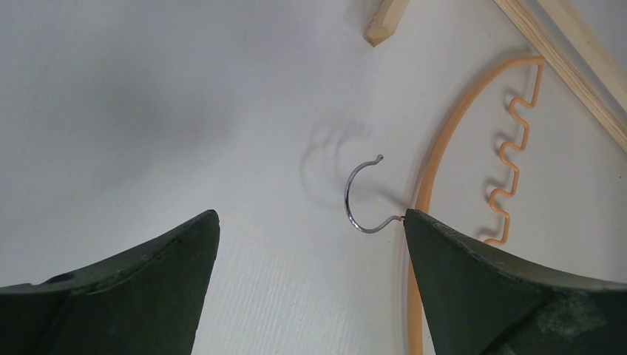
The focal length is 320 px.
gripper tip distance to the hook:
4 inches
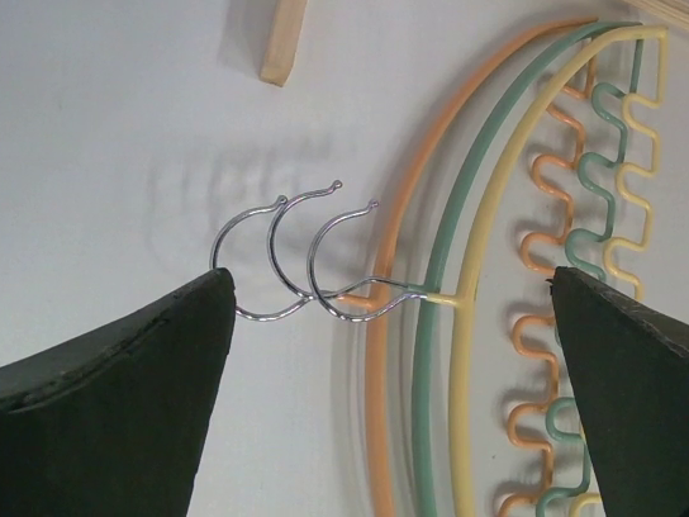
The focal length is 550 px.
gripper tip distance to the hook seen at (413,294):
5 inches
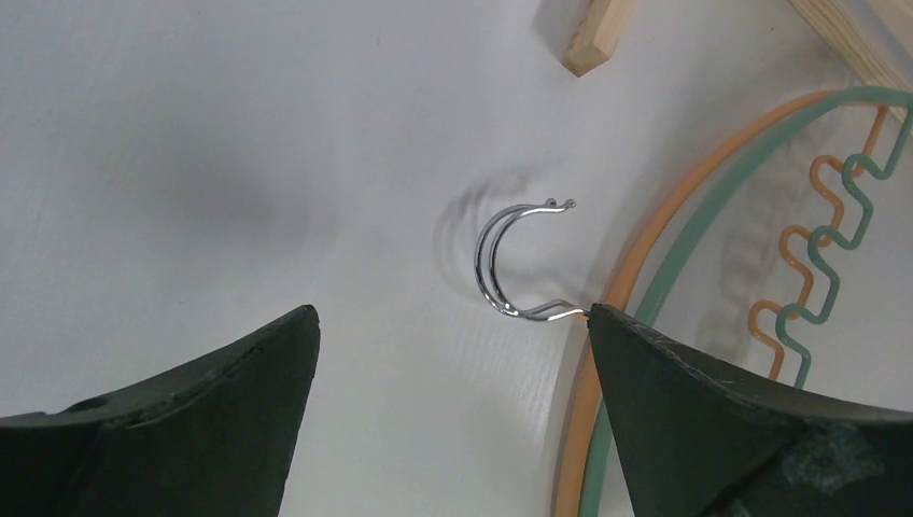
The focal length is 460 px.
gripper tip distance to the hook:
3 inches
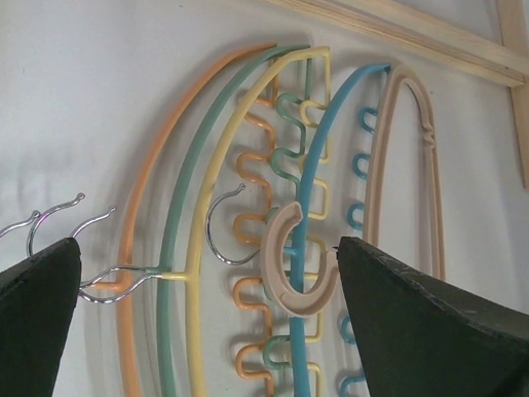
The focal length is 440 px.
gripper tip distance to the hook seen at (234,192):
6 inches
